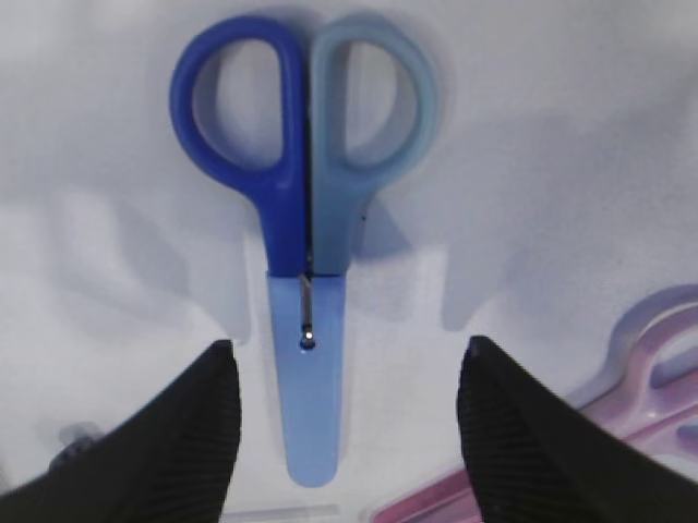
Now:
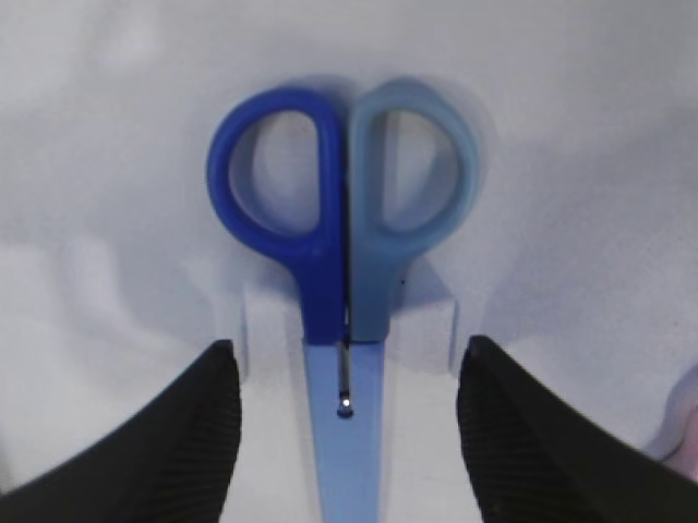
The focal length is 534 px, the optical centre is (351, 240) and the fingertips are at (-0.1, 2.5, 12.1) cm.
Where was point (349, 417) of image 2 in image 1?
[312, 349]
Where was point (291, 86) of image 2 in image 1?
[255, 15]
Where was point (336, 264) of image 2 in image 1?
[299, 197]
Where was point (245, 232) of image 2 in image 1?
[210, 164]
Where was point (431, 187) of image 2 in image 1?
[391, 123]
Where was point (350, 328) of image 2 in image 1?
[312, 261]
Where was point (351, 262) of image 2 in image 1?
[313, 195]
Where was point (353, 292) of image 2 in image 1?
[315, 226]
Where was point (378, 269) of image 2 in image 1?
[340, 204]
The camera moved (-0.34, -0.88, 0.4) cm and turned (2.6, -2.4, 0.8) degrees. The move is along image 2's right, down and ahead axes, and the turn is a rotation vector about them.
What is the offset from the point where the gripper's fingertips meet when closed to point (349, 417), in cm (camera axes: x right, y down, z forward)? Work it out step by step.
In image 1: (312, 349)
Lens distortion: small
Without the rotation = (312, 349) rotated by (-2.6, 2.4, -0.8) degrees = (336, 375)
Parallax in y = 375 − 417 = -42 px
Pixels from centre = 375 − 240 = 135 px
Depth = (focal length × move down − pixels from centre × move ahead) / parallax = (534 × (-0.88) − 135 × 0.4) / (-42) = (-469.92 − 54) / (-42) = -523.92 / (-42) = 12.5 cm
Right of the camera = (x − centre x) × depth / focal length = (349 − 351) × 12.5 / 534 = 0.0 cm
Down from the camera = (y − centre y) × depth / focal length = (417 − 240) × 12.5 / 534 = 4.1 cm
Offset = (right, down, depth) − fingertips = (0.0, 4.1, 12.5) − (-0.1, 2.5, 12.1) = (0.1, 1.6, 0.4) cm
Between the fingers? maybe
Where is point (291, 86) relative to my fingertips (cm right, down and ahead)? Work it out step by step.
In image 1: (255, 15)
Lens distortion: small
Without the rotation = (255, 15) rotated by (-2.6, 2.4, -0.8) degrees = (277, 46)
Parallax in y = 46 − 86 = -40 px
Pixels from centre = 46 − 240 = -194 px
Depth = (focal length × move down − pixels from centre × move ahead) / parallax = (534 × (-0.88) − (-194) × 0.4) / (-40) = (-469.92 − (-77.6)) / (-40) = -392.32 / (-40) = 9.8 cm
Right of the camera = (x − centre x) × depth / focal length = (291 − 351) × 9.8 / 534 = -1.1 cm
Down from the camera = (y − centre y) × depth / focal length = (86 − 240) × 9.8 / 534 = -2.8 cm
Offset = (right, down, depth) − fingertips = (-1.1, -2.8, 9.8) − (-0.1, 2.5, 12.1) = (-1.0, -5.3, -2.3) cm
Between the fingers? no
